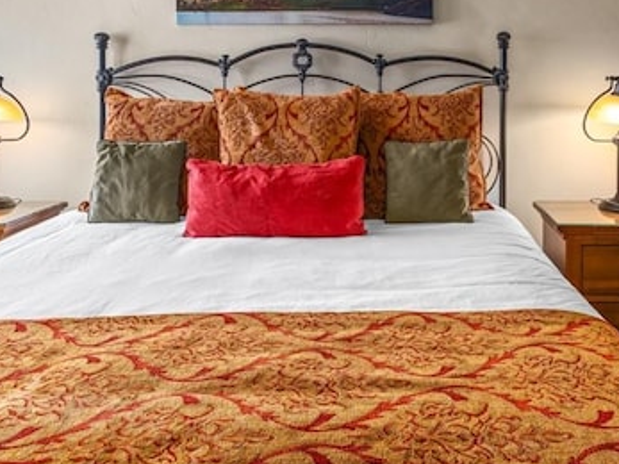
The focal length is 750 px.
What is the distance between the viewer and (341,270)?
2064 mm

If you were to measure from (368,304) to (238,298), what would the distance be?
0.31m

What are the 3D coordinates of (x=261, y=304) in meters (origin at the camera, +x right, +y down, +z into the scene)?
(-0.11, 0.17, 1.77)

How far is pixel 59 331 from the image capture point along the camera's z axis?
5.20ft

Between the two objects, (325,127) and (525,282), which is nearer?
(525,282)

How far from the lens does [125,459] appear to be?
1.00 meters

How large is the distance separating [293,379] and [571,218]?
1966 millimetres

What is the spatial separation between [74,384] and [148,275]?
81 centimetres

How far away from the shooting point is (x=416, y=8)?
3.27m

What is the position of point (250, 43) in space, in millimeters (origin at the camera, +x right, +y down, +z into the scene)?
(-266, -850, 3365)

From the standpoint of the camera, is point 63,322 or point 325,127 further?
point 325,127

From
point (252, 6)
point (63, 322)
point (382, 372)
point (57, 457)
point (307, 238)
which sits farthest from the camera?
point (252, 6)

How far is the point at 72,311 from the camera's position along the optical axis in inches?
69.4

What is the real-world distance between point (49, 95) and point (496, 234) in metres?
2.15

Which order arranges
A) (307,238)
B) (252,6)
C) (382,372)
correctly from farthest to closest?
(252,6), (307,238), (382,372)

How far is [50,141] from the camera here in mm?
3482

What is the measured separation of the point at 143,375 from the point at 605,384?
76 centimetres

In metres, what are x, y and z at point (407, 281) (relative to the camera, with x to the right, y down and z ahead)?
(0.25, 0.13, 1.95)

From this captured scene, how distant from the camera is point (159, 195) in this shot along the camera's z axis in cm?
274

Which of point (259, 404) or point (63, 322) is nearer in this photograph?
point (259, 404)

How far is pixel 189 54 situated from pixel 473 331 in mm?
2293

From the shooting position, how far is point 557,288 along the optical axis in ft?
6.12

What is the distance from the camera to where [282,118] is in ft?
9.14
